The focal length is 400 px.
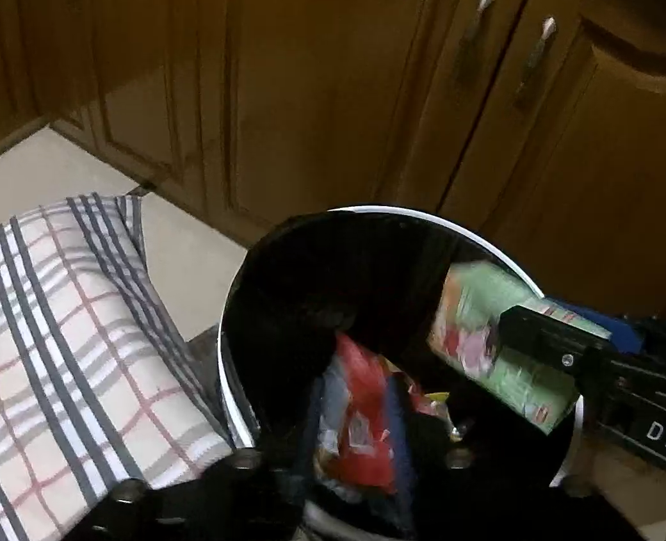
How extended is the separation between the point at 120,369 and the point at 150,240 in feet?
2.517

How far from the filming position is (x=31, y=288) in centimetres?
19.5

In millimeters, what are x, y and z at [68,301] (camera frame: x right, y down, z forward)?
(-155, 16, 194)

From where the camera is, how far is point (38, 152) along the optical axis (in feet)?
3.283

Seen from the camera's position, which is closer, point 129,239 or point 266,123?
point 129,239

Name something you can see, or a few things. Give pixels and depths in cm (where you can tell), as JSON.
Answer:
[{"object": "red snack wrapper", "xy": [361, 414]}, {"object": "plaid cloth", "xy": [16, 350], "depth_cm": 17.1}, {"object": "green carton", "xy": [496, 350]}]

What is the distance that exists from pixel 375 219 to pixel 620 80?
0.320 meters

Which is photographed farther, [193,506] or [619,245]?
[619,245]

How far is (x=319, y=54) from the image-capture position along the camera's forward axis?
18.29 inches

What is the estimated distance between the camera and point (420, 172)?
506 mm

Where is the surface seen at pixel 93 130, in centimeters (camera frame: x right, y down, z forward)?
(-66.9, -39.2, 90.8)

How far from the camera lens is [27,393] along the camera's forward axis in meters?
0.157

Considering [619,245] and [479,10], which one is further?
[619,245]

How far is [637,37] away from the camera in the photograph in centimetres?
25.3

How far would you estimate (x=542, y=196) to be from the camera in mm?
431

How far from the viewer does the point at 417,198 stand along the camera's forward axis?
53.6 centimetres

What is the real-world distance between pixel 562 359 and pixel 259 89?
1.838 ft

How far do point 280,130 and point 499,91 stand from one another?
0.336m
